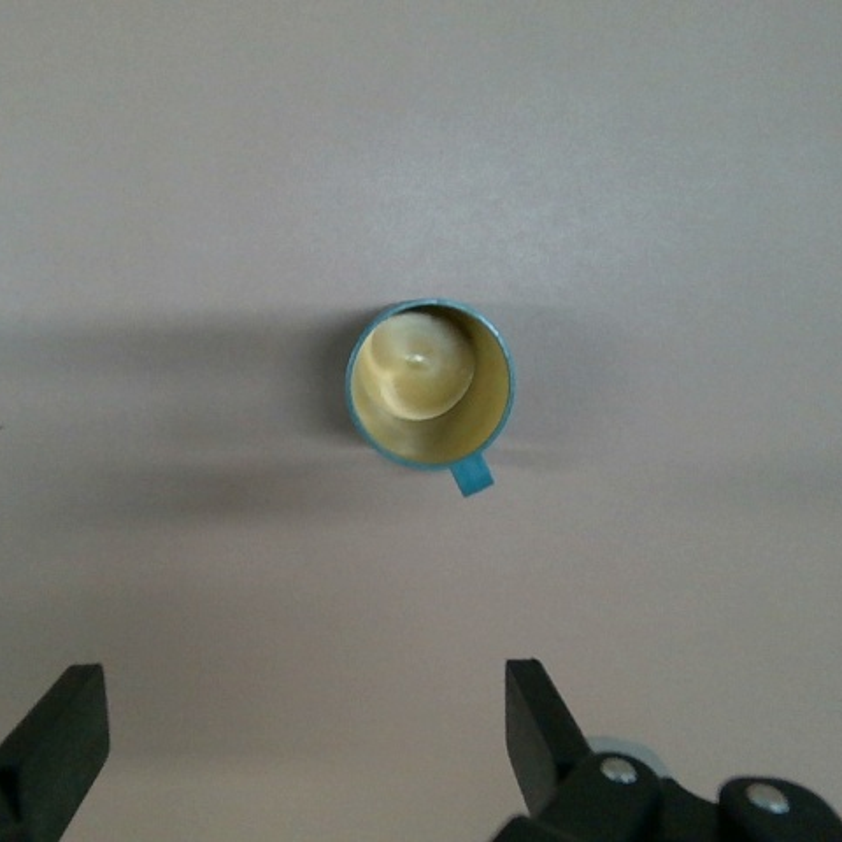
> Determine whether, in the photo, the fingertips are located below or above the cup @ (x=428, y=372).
The fingertips appear below the cup @ (x=428, y=372) in the photo.
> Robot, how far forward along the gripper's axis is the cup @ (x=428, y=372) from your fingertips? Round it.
About 10 in along the axis.
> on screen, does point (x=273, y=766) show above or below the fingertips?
In the image, point (x=273, y=766) is below the fingertips.
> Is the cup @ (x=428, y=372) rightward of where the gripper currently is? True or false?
true
